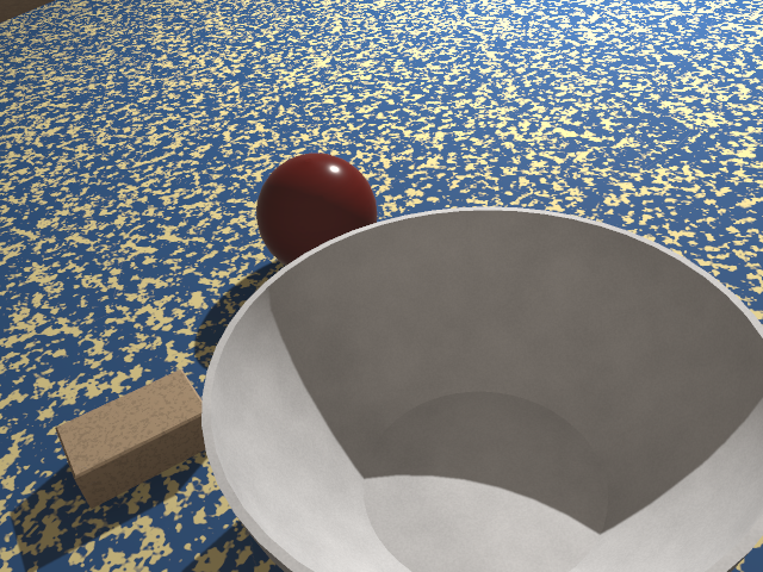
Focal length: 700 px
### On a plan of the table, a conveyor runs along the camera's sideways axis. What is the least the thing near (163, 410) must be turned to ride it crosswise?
60°

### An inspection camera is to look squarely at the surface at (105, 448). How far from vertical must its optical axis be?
0°

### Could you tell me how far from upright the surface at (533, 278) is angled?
29°

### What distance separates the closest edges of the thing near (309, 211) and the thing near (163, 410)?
7.9 centimetres

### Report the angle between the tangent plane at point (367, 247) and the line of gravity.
11°

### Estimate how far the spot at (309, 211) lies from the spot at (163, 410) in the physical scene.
11.3 centimetres

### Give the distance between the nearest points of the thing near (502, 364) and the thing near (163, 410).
3.7 centimetres

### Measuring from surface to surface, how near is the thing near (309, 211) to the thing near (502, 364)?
5.4 centimetres

